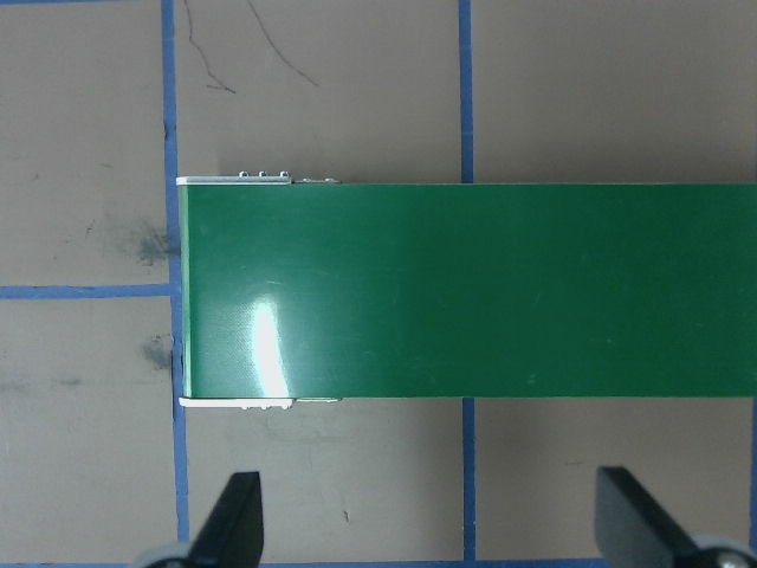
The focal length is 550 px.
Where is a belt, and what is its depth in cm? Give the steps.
Position in the image: (473, 291)
Endpoints: (468, 185), (468, 395)
Span in pixels = 395 − 185 = 210 px
Real span ≈ 14.7 cm
Distance = focal length × real span / span in pixels = 550 × 14.7 / 210 = 38.5 cm
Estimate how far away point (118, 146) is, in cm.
44.9
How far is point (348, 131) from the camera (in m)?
0.448
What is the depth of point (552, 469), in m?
0.458
